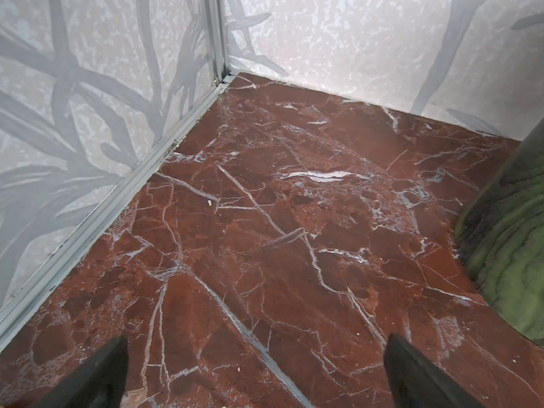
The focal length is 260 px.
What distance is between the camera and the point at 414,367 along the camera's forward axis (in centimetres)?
8.0

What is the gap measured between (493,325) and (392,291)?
9.5 centimetres

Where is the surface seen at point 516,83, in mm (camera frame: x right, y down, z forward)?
(355, -165, 402)

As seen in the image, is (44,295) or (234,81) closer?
(44,295)

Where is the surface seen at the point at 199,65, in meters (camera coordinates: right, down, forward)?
(-0.146, -0.257, 0.504)

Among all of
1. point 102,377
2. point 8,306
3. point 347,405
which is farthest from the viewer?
point 8,306

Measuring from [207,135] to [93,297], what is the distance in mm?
257

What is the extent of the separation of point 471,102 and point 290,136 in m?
0.30

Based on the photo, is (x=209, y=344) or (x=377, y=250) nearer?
(x=209, y=344)

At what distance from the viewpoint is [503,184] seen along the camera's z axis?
25.7cm

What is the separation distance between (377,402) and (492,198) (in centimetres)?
21.1

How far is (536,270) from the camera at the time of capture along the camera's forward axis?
0.744 ft

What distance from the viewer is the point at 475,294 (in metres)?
0.28

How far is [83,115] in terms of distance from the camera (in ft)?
1.05

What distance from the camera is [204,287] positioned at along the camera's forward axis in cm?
27.3

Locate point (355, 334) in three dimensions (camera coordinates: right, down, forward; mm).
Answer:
(80, 118, 256)

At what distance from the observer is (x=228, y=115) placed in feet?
1.43

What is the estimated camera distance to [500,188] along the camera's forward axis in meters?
0.26

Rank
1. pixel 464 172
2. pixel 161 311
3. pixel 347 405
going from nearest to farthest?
pixel 347 405 < pixel 161 311 < pixel 464 172

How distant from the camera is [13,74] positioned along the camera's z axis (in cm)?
24.2

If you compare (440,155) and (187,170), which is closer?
(187,170)

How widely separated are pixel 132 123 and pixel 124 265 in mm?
227

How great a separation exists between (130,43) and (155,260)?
11.31 inches
